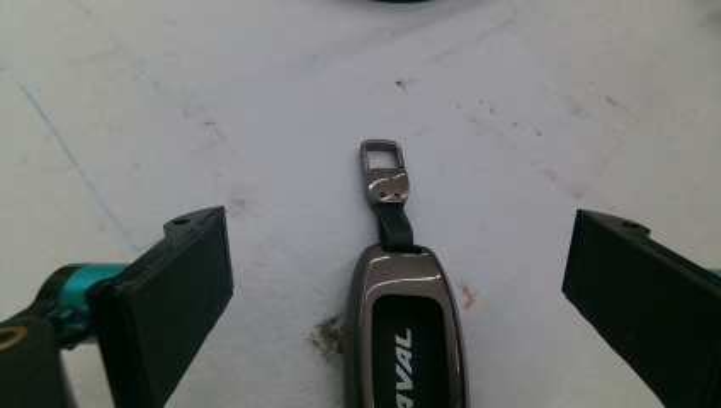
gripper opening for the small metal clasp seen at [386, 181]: 2 cm
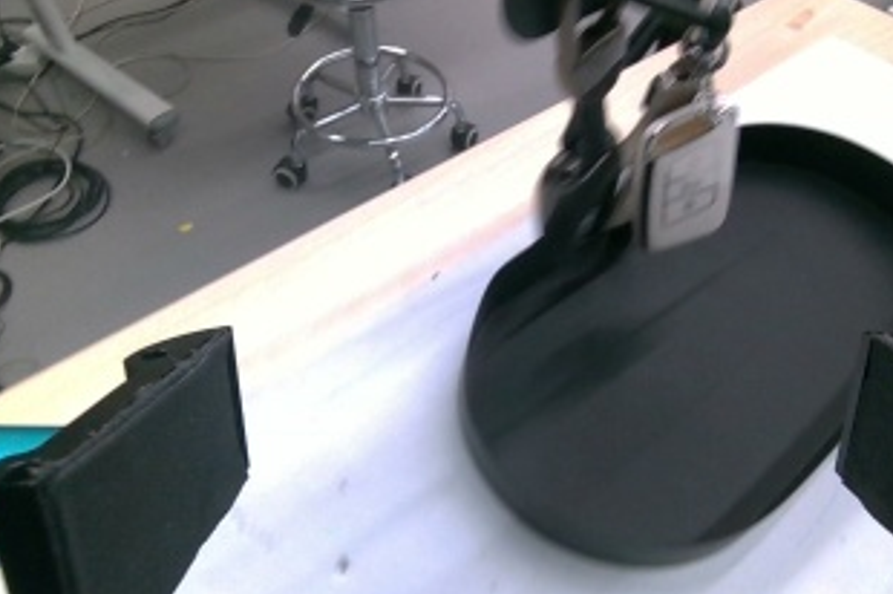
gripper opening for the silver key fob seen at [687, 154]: 3 cm
